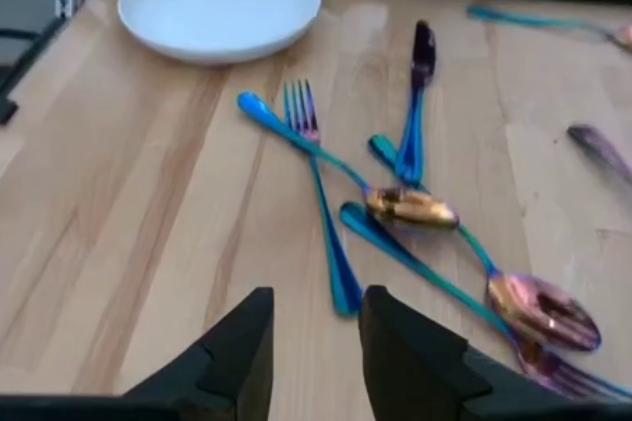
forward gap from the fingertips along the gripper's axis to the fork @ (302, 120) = 27.9cm.
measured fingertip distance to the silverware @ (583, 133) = 34.6cm.
